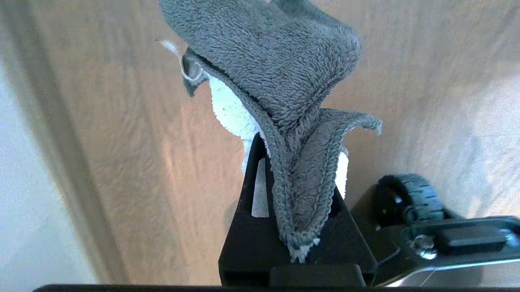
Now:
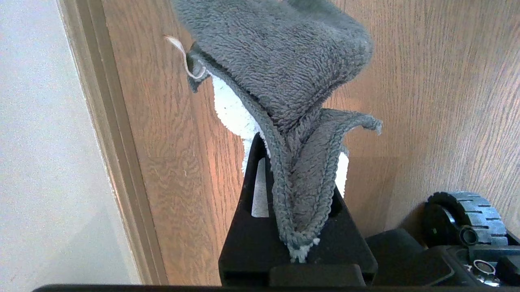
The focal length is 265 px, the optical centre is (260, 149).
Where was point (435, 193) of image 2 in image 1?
[384, 176]
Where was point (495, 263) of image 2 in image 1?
[433, 237]
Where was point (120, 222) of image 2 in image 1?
[70, 231]
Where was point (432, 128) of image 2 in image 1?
[380, 117]
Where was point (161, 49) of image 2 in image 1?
[101, 41]
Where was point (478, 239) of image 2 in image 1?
[419, 216]
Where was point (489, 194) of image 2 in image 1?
[428, 173]
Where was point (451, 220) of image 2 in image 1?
[398, 201]
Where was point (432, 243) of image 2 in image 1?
[383, 223]
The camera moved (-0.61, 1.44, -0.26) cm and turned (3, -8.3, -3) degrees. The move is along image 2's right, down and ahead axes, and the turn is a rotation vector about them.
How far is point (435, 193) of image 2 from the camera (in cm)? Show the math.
In image 1: (384, 176)
Lens distortion: small
Corrected for the turn = (384, 176) rotated by (-3, 8.3, 3) degrees = (434, 201)
Disparity in y = 201 − 193 = 8 px, too small to triangulate
Depth ≈ 49.4 cm
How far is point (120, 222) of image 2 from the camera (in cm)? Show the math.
In image 1: (70, 231)
Lens distortion: small
Corrected for the turn = (70, 231) rotated by (-3, 8.3, 3) degrees = (117, 230)
Disparity in y = 230 − 222 = 8 px, too small to triangulate
Depth ≈ 48.9 cm
